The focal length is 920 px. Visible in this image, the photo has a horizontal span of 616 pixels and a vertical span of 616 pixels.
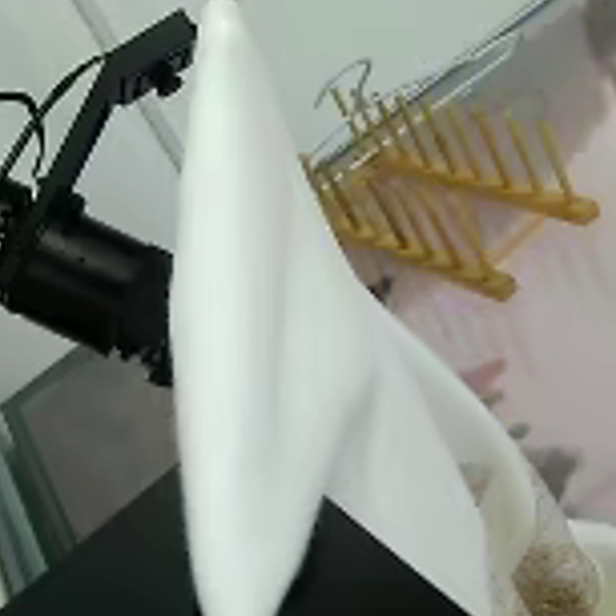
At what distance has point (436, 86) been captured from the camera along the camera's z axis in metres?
1.186

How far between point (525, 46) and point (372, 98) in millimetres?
190

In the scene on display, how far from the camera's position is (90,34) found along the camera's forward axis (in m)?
1.080

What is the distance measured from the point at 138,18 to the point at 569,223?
1.787 ft

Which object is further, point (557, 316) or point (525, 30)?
point (525, 30)

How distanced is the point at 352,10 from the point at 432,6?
0.354ft

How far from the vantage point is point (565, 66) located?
106.5cm

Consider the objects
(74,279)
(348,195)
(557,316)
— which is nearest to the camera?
(74,279)

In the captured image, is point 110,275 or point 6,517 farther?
point 6,517

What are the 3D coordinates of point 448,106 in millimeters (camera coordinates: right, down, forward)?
(165, -237, 1125)

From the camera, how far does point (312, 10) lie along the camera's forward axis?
113.2cm

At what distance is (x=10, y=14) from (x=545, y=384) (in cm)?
73.7

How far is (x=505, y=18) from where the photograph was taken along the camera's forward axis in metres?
1.231

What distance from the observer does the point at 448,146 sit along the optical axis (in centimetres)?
103.3

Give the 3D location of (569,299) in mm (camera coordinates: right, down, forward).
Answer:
(206, -6, 753)

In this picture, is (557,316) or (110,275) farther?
(557,316)

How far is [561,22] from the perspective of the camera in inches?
45.61

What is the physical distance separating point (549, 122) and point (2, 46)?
614 mm

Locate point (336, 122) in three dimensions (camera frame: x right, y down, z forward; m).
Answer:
(0.035, -0.236, 1.204)

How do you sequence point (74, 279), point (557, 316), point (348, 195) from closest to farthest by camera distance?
point (74, 279)
point (557, 316)
point (348, 195)

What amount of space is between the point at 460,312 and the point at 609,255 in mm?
125

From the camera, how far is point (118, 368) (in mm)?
1011

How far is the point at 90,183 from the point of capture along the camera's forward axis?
1170 mm
